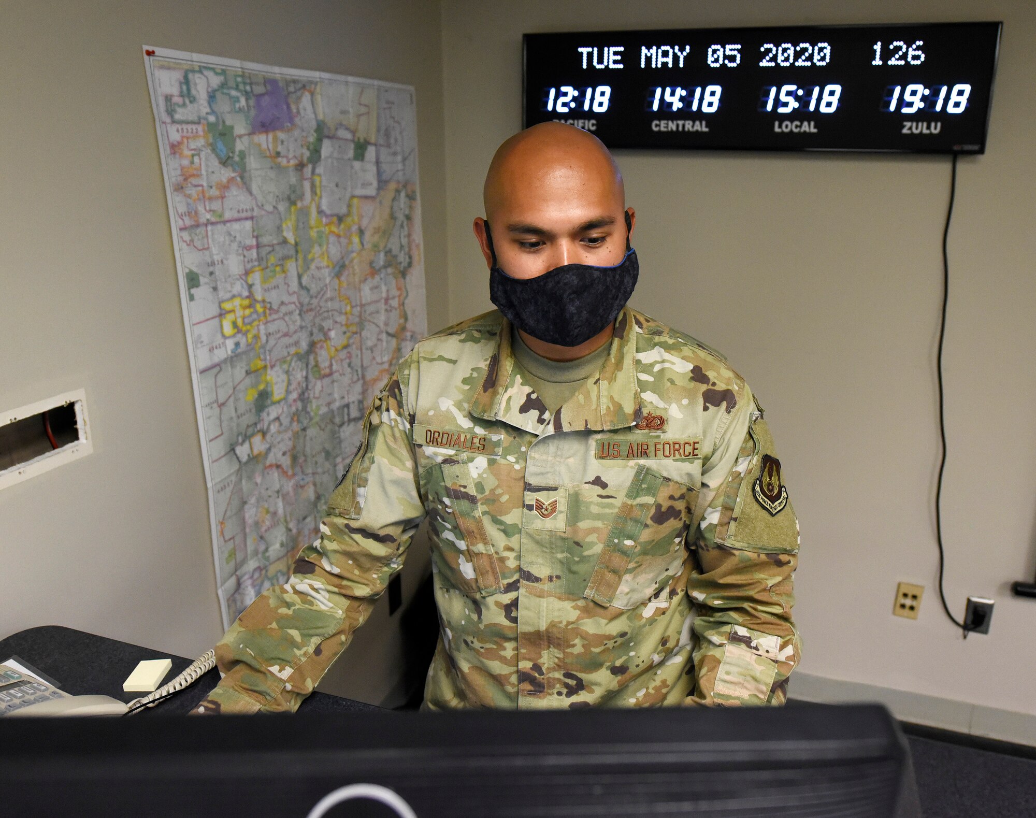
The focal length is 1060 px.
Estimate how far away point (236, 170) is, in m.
1.506
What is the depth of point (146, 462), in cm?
141.8
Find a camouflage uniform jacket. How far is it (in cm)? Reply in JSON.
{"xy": [548, 535], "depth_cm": 128.6}
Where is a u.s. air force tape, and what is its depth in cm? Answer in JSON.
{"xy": [647, 448], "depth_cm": 127.3}
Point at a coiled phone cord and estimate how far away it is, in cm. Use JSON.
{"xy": [176, 683], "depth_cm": 114.0}
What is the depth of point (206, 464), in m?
1.523
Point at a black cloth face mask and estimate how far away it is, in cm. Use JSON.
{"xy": [565, 297], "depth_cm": 121.8}
